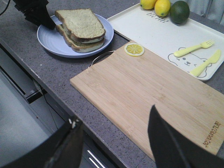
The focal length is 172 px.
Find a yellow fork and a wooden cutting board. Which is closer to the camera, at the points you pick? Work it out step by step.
Yellow fork: pixel (189, 50), depth ≈ 52.2 cm
Wooden cutting board: pixel (147, 91), depth ≈ 40.5 cm
Depths: 40.5 < 52.2
Closer to the camera: wooden cutting board
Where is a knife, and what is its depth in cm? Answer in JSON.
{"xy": [206, 63], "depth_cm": 49.7}
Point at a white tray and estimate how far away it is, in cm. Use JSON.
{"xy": [153, 33], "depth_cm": 58.5}
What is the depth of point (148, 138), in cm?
33.2
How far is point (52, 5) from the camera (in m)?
0.670
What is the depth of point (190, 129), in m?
0.349
